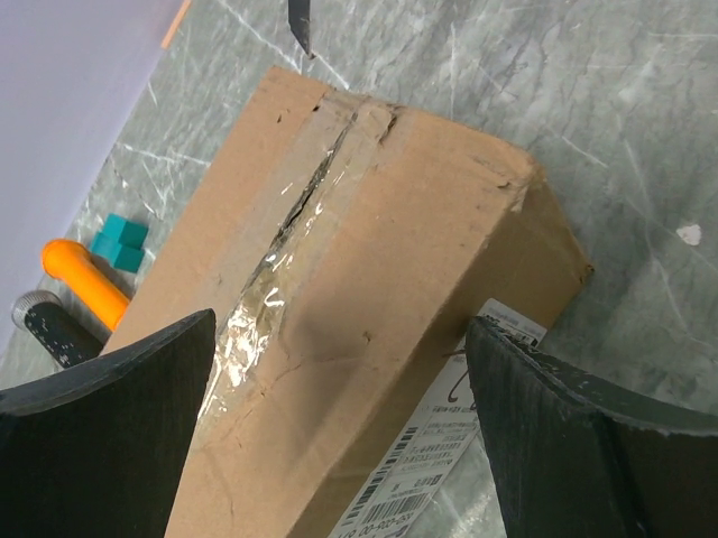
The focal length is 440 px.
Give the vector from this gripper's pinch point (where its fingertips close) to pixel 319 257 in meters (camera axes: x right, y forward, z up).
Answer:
(-0.009, 0.021, 0.023)

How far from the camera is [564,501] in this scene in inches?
3.04

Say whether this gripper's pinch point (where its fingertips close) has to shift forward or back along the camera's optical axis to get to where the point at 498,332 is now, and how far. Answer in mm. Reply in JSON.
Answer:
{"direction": "back", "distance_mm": 26}

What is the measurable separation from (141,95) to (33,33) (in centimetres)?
12.7

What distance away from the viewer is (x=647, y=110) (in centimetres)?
21.4

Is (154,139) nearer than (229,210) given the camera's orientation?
No

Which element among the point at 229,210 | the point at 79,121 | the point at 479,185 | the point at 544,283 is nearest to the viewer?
the point at 479,185

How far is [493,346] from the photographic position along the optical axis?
119mm

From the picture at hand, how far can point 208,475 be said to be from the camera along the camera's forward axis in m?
0.17

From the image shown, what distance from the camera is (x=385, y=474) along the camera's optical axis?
0.17 meters

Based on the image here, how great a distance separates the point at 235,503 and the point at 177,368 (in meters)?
0.08

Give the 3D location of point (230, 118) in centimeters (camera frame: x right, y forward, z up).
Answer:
(-12.7, 43.8, 15.4)

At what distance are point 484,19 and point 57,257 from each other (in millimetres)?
495

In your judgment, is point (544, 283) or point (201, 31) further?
point (201, 31)

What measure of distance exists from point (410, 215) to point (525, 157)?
0.04m

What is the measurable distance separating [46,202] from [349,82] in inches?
19.82

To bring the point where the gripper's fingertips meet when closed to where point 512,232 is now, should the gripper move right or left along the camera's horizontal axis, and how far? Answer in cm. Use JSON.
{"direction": "right", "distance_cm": 5.4}

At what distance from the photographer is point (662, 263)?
0.19 meters

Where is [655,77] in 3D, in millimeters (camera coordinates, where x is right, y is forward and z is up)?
(149, 216, 97)

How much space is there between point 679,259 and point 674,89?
86mm

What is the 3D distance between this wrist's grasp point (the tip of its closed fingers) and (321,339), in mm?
14

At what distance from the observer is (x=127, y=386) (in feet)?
0.30

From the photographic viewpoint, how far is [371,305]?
0.15 meters

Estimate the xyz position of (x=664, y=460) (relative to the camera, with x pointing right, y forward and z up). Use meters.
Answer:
(0.037, 0.053, -0.023)

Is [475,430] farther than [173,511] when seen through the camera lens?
Yes

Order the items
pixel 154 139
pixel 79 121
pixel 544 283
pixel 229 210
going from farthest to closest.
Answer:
pixel 79 121 > pixel 154 139 > pixel 229 210 > pixel 544 283

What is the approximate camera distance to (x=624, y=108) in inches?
8.70
